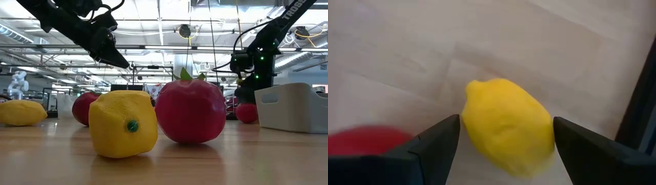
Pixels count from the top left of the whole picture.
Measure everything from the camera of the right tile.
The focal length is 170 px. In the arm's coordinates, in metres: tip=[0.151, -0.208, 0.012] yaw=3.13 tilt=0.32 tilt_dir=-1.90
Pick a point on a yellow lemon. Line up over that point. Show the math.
Yellow lemon: pixel (507, 126)
Where the gripper would land: (508, 121)
Gap right in the image ≈ -0.003 m
Gap up in the image ≈ 0.001 m
Image right, in the arm's axes = (cos(yaw), sin(yaw)) = (cos(3.13), sin(3.13)) = (-1.000, 0.012)
Image up, in the arm's axes = (-sin(yaw), cos(yaw)) = (-0.012, -1.000)
Move = gap right · image right + gap up · image up = -0.003 · (-1.000, 0.012) + 0.001 · (-0.012, -1.000) = (0.003, -0.001) m
Goal = tip + move = (0.151, -0.208) + (0.003, -0.001) = (0.154, -0.209) m
Distance to move = √(0.003² + (-0.001)²) = 0.003 m
Lined up before moving (within 0.02 m)? 0.003 < 0.02, so yes
